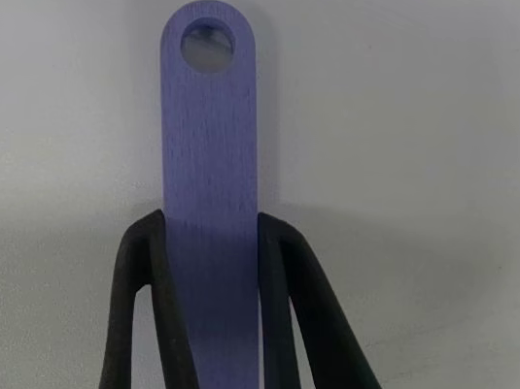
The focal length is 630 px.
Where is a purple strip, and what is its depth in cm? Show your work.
Position in the image: (204, 98)
Edge pixels: (166, 230), (256, 228)
Apparent size = sqrt((256 - 166)^2 + (230 - 228)^2) = 90 px
Actual size: about 1.6 cm
Depth = focal length * actual size / apparent size = 630 * 1.6 / 90 = 11.2 cm
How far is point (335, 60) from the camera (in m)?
0.122
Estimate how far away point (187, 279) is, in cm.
11.4
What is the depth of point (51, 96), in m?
0.125
